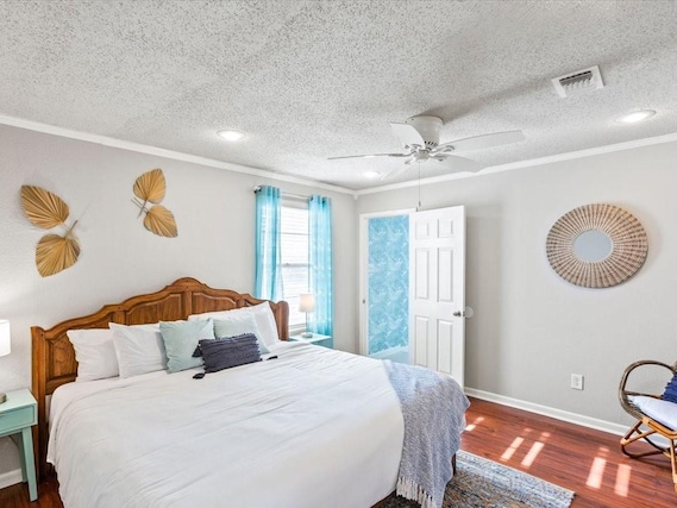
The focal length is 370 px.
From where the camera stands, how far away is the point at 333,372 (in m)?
2.69

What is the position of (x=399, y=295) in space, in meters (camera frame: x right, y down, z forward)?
(0.99, 0.68, 6.03)

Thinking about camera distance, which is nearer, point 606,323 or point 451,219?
point 606,323

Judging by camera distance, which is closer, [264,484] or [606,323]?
[264,484]

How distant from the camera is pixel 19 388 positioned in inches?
103

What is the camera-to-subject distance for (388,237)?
19.6 feet

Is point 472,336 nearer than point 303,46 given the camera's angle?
No

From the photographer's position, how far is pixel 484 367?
4131 mm

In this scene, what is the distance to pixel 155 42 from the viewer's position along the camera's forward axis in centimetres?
172

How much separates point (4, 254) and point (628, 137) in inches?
194

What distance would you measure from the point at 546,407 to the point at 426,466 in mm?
2257

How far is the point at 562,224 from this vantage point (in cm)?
357

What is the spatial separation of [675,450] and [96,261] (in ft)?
15.4

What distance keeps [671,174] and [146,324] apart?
4585 millimetres

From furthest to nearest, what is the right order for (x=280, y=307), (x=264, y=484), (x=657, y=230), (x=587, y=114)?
1. (x=280, y=307)
2. (x=657, y=230)
3. (x=587, y=114)
4. (x=264, y=484)

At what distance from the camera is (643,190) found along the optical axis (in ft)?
10.5

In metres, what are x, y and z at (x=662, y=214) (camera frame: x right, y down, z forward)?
(2.70, -0.33, 3.10)

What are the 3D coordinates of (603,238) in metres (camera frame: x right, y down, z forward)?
(2.38, -0.14, 3.34)

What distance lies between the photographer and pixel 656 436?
122 inches

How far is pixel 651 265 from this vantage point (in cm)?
314

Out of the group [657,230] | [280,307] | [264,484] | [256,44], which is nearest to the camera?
[264,484]

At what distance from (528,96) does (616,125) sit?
105 centimetres

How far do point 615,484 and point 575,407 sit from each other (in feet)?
3.42
